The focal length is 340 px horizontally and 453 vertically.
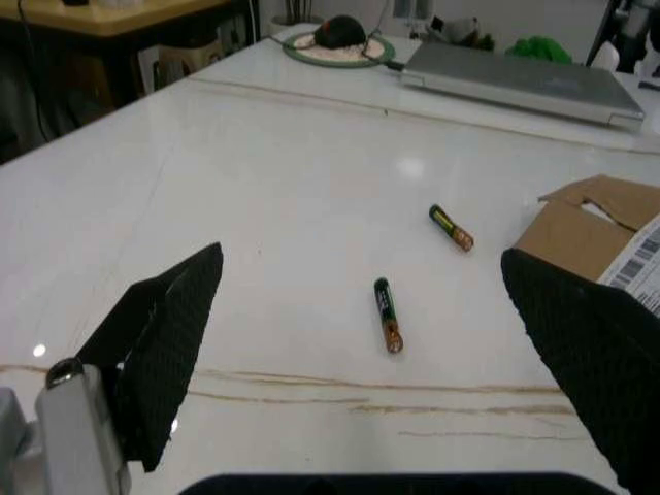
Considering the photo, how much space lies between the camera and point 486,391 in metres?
0.179

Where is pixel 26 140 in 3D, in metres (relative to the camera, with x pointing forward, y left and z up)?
(1.461, 1.338, 0.369)

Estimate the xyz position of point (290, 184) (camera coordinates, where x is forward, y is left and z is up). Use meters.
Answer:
(0.311, 0.035, 0.047)

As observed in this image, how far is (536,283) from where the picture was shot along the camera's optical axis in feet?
0.336

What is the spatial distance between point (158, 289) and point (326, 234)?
0.181 m

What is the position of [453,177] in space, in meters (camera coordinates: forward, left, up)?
(0.326, -0.122, 0.054)

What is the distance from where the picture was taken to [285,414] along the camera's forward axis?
0.168 meters

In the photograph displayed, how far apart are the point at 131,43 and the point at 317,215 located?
3.119ft

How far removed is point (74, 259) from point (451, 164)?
33.2cm

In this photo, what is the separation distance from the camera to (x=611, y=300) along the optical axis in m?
0.085

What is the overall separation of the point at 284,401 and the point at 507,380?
0.122 metres

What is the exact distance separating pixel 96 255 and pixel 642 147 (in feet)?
1.820

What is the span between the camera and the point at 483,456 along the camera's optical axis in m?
0.156

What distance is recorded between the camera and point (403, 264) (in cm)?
24.2

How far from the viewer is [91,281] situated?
0.727ft

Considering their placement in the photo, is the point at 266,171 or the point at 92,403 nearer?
the point at 92,403

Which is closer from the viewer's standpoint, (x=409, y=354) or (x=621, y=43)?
(x=409, y=354)

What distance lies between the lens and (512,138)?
0.390m

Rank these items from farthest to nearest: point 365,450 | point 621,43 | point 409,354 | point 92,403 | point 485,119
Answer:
point 621,43
point 485,119
point 409,354
point 365,450
point 92,403

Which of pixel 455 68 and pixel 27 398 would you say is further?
pixel 455 68

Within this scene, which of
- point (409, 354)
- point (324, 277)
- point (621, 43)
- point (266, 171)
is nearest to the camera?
point (409, 354)

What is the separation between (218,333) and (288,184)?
143mm

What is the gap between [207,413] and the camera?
0.167m
